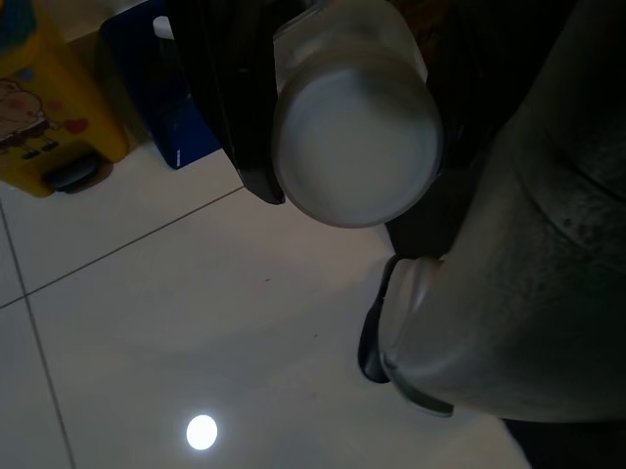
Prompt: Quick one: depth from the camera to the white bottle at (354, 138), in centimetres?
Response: 8.3 centimetres

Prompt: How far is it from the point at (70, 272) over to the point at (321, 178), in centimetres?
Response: 66.1 centimetres

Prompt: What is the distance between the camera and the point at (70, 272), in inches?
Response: 24.3 inches

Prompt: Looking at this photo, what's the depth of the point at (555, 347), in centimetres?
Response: 11.7 centimetres

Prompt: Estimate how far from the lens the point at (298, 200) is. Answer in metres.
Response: 0.093 metres

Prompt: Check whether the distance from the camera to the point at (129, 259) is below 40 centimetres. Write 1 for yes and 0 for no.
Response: 0

